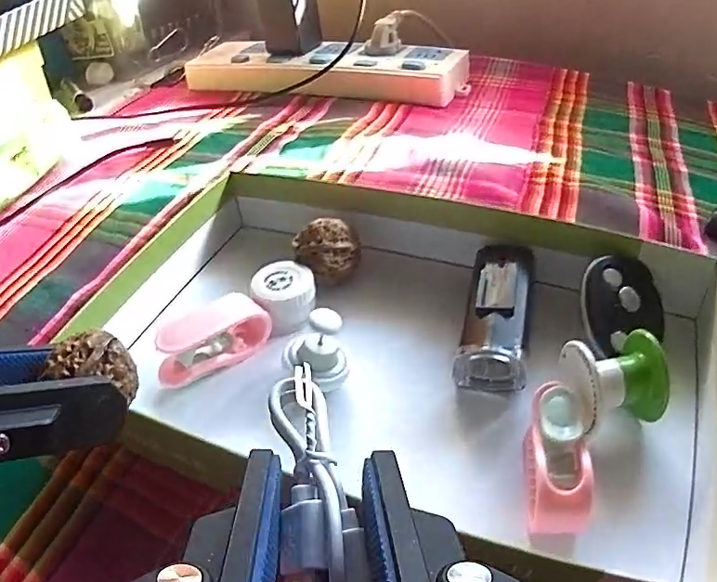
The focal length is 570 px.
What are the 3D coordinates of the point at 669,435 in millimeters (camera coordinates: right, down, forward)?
(116, 51, 185)

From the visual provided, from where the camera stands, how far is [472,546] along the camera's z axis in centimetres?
13.4

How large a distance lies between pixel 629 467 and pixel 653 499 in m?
0.01

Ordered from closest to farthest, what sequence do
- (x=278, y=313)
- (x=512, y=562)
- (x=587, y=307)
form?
(x=512, y=562) < (x=587, y=307) < (x=278, y=313)

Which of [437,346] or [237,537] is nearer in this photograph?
[237,537]

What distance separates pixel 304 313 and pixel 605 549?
0.489ft

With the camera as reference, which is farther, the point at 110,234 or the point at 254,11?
the point at 254,11

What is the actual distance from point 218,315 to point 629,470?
16.5cm

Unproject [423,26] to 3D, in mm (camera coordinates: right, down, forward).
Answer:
(72, -280, 557)

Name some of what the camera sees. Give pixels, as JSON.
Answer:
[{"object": "coiled white USB cable", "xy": [315, 492]}]

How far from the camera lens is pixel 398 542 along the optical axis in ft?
0.28

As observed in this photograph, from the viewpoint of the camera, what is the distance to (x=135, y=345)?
9.44 inches

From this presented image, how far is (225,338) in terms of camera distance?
226 millimetres

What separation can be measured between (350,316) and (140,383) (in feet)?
0.31

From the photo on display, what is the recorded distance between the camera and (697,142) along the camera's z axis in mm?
366

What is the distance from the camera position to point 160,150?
1.327 feet

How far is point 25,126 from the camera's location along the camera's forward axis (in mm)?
383

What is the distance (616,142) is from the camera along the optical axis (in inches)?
14.39
